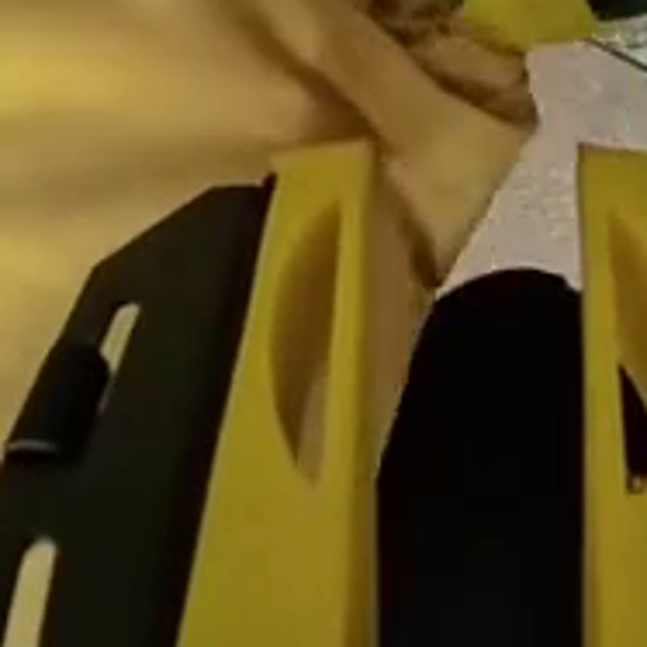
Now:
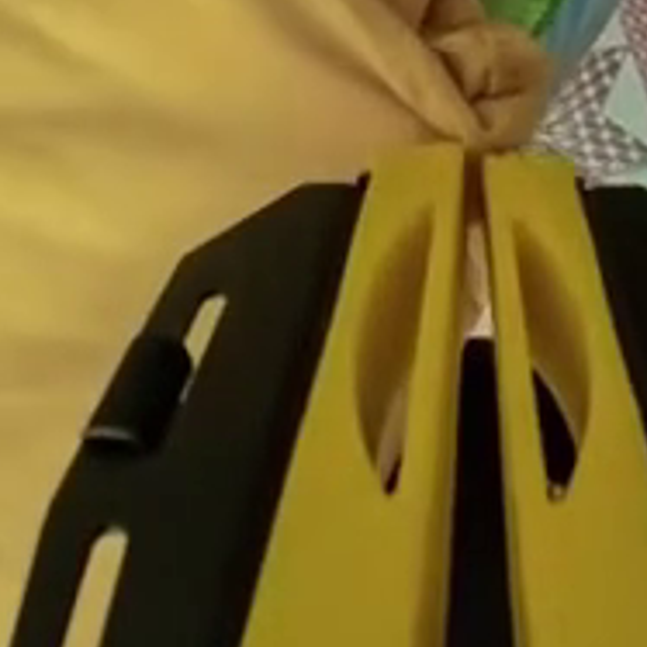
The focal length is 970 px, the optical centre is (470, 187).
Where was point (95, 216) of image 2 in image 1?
[14, 242]
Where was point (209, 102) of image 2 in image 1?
[118, 99]
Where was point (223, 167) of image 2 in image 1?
[142, 171]
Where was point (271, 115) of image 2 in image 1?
[186, 107]
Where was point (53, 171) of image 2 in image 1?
out of view
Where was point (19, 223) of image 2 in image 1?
out of view
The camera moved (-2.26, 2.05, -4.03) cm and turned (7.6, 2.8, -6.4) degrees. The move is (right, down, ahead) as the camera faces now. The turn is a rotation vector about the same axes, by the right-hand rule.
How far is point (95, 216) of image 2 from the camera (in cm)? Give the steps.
Same point in image 1: (14, 242)
Lens distortion: too large to triangulate
Depth by eye ≈ 26.4 cm
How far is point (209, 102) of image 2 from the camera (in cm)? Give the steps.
Same point in image 1: (118, 99)
Lens distortion: too large to triangulate
Depth by eye ≈ 28.2 cm
